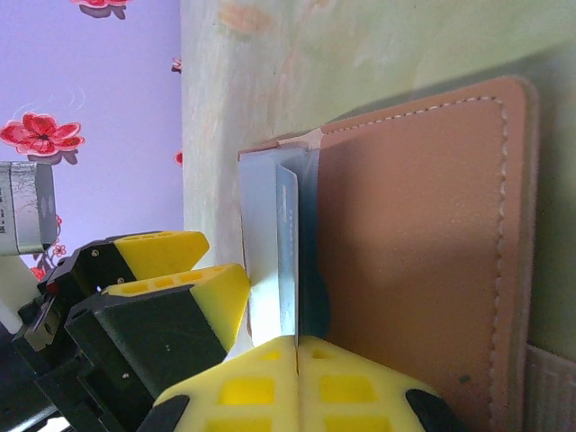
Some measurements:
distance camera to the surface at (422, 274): 6.9 cm
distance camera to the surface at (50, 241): 17.2 cm
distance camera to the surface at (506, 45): 5.8 cm
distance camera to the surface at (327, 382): 7.0 cm
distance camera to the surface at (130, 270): 24.1 cm
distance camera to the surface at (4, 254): 15.7 cm
